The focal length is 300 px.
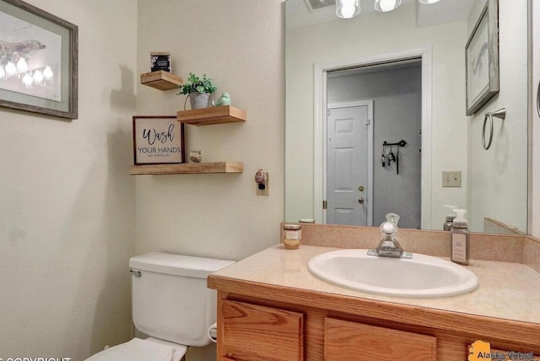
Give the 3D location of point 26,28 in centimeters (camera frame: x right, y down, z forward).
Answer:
(-105, -66, 129)

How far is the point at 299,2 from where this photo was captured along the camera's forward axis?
4.52 ft

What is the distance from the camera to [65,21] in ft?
4.67

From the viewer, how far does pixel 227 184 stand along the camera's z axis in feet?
5.13

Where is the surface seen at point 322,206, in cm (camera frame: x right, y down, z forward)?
(24, 12, 135)

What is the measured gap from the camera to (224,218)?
1.57 m

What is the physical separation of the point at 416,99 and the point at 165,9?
1.48 meters

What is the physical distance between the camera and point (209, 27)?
1.62 metres

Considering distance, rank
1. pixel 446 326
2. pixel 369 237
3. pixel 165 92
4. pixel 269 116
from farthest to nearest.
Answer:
1. pixel 165 92
2. pixel 269 116
3. pixel 369 237
4. pixel 446 326

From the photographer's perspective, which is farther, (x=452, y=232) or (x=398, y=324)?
(x=452, y=232)

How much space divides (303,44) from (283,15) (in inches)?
7.8

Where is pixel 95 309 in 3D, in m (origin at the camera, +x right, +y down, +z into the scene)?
(-0.93, 0.69, 1.59)

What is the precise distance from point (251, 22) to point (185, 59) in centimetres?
44

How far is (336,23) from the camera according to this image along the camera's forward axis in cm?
131

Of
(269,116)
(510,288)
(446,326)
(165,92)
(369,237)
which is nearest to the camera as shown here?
(446,326)

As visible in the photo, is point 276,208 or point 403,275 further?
point 276,208

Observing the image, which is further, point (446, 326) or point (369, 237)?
point (369, 237)

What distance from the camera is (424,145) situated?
1.18m

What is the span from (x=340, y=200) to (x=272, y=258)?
40 cm

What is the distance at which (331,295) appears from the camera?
2.49ft

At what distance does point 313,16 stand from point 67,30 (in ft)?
3.87

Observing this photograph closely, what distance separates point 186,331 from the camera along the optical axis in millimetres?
1404

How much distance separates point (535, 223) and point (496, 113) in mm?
400
